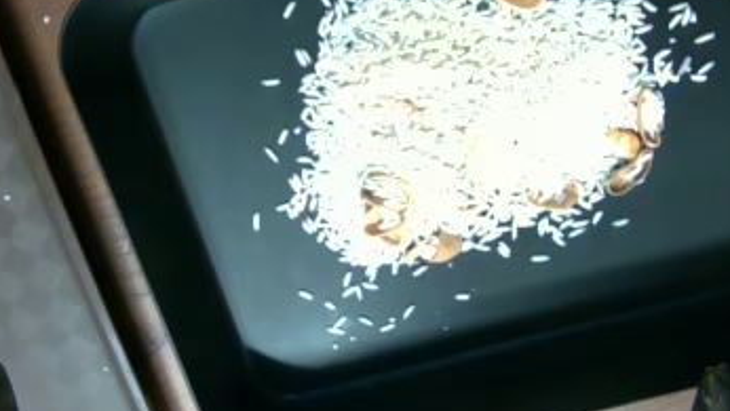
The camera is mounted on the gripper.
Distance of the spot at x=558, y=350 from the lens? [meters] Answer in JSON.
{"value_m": 0.273}

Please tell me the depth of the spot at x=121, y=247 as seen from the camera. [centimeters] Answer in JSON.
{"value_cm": 26.9}

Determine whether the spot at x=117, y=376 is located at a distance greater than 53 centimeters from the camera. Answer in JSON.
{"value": false}

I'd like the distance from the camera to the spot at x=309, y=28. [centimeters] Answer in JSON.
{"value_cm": 24.0}

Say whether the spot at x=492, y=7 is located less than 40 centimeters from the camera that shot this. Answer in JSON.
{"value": true}

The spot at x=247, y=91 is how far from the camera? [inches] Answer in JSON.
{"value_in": 9.7}

